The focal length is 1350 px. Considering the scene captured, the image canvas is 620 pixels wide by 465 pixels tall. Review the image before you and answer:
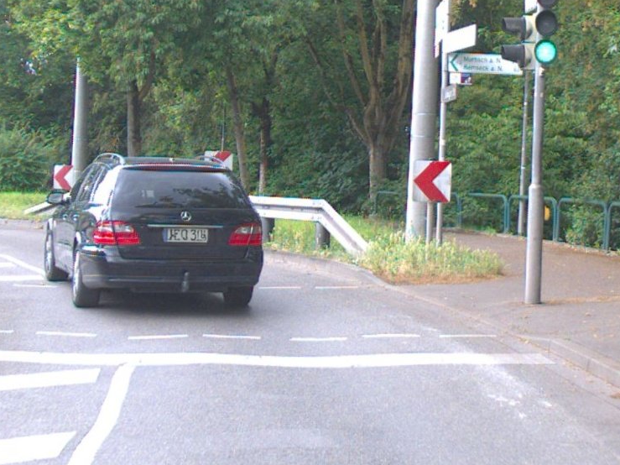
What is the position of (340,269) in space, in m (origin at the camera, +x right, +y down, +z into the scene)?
(0.40, 0.46, 17.70)

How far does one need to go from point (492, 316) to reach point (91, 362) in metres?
4.41

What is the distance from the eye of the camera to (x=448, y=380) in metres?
9.62

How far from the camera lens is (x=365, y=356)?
10.8 meters

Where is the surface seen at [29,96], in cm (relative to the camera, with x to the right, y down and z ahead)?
(-1174, -545, 5804)

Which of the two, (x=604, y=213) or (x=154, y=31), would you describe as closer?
(x=604, y=213)

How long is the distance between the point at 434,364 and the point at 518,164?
25.3 m

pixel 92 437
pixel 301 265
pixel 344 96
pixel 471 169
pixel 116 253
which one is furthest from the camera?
pixel 344 96

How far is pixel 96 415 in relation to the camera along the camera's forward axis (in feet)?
27.6

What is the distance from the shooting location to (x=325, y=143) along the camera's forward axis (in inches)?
1762

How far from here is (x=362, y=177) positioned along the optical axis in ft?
139

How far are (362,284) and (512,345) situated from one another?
16.1 ft

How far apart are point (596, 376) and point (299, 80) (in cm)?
3448

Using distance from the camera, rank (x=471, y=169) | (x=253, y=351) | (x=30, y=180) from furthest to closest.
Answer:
(x=30, y=180) > (x=471, y=169) > (x=253, y=351)

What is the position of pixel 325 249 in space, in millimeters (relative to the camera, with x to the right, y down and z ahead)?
(235, 224, 19149)

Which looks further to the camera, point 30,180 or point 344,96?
point 30,180

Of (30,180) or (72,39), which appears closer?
(72,39)

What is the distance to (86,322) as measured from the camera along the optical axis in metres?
12.6

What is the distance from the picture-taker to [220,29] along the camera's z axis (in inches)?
1146

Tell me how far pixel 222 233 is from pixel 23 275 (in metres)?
5.07

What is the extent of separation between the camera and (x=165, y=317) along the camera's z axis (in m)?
13.0

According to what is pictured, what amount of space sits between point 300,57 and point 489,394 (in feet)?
110

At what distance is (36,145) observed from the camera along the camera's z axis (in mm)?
48193
